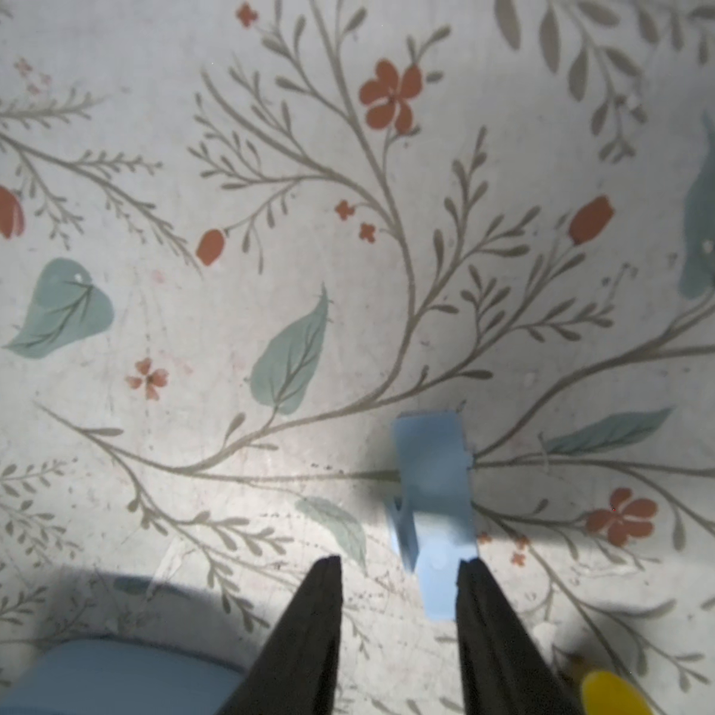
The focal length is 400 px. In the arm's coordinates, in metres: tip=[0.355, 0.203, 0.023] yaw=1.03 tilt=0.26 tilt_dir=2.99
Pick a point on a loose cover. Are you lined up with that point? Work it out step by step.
Loose cover: pixel (433, 472)
Spot straight below the gripper: (411, 533)
Error right in the picture ~ 0.006 m
Error up in the picture ~ 0.017 m
Picture right, in the arm's axes = (cos(yaw), sin(yaw)) = (cos(1.03), sin(1.03)) = (0.515, 0.857)
Picture up, in the arm's axes = (-sin(yaw), cos(yaw)) = (-0.857, 0.515)
Move = error right * picture right + error up * picture up = 0.006 * (0.515, 0.857) + 0.017 * (-0.857, 0.515) = (-0.011, 0.014) m
Goal = tip + move = (0.355, 0.203) + (-0.011, 0.014) = (0.344, 0.217) m
Distance to move = sqrt((-0.011)**2 + 0.014**2) = 0.018 m
Lined up (within 0.02 m)? 0.018 < 0.02, so yes
